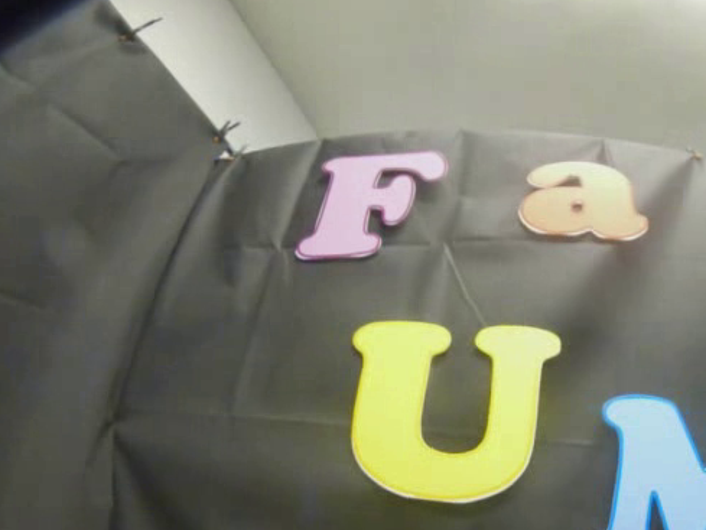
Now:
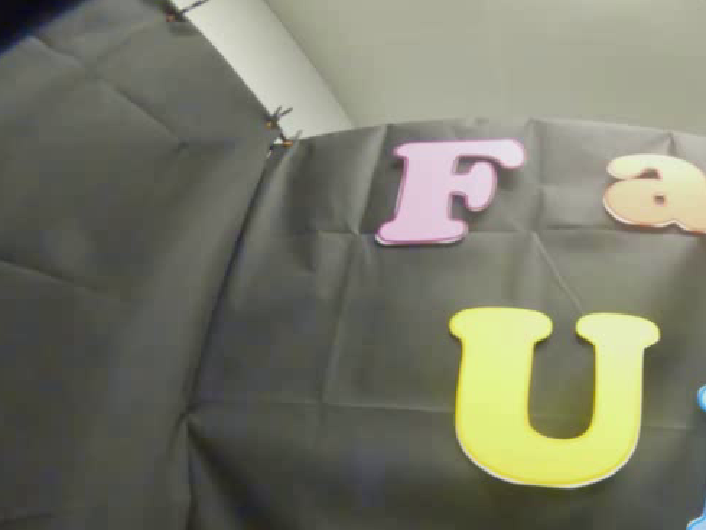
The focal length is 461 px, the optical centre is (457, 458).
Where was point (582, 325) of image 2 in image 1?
[481, 338]
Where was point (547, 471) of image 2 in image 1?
[439, 485]
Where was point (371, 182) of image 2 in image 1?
[298, 197]
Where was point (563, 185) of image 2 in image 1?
[482, 196]
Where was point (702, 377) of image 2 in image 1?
[609, 390]
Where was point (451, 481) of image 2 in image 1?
[349, 493]
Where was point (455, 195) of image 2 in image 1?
[373, 209]
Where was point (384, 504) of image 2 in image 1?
[283, 515]
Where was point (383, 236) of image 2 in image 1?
[301, 250]
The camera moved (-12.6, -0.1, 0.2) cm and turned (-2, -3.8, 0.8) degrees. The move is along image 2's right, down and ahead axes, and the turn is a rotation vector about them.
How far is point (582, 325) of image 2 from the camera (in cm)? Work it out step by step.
In image 1: (481, 338)
Lens distortion: too large to triangulate
Depth ≈ 75.6 cm
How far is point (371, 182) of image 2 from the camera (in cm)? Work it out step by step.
In image 1: (298, 197)
Lens distortion: too large to triangulate
Depth ≈ 86.9 cm
